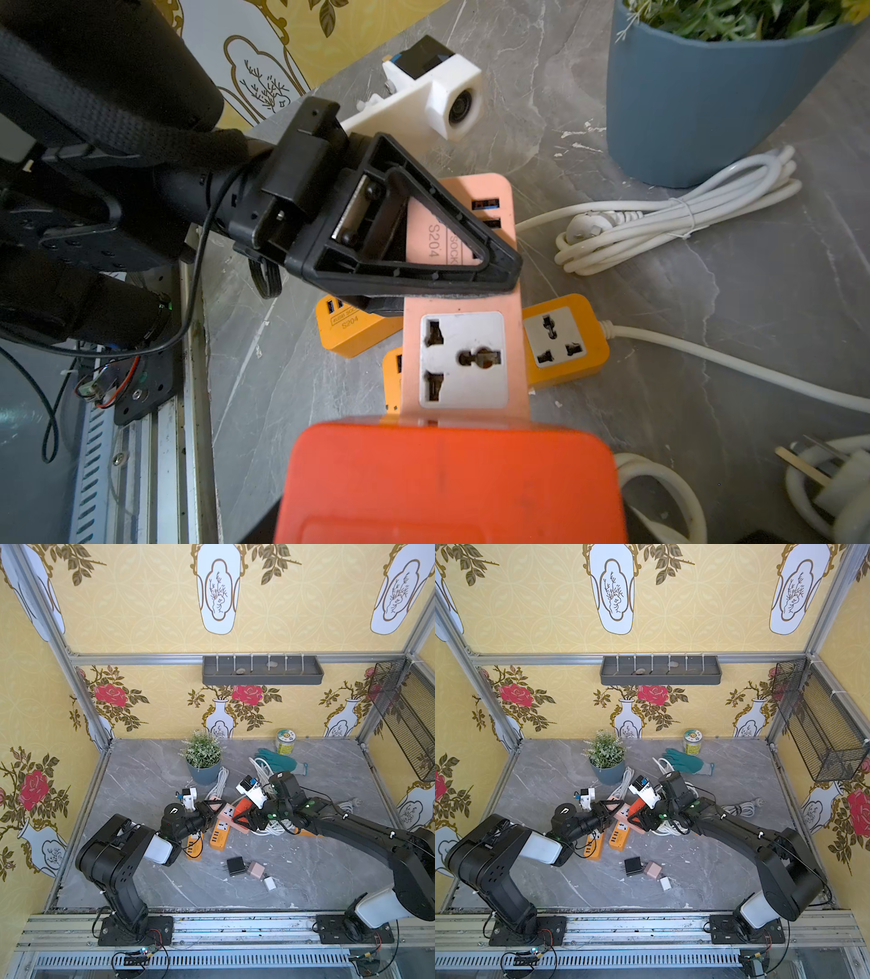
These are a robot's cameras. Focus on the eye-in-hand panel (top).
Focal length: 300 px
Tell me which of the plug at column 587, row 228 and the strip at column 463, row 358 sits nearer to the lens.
The strip
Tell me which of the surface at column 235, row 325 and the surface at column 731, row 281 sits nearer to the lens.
The surface at column 731, row 281
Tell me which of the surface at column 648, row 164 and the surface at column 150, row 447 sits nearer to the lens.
The surface at column 648, row 164
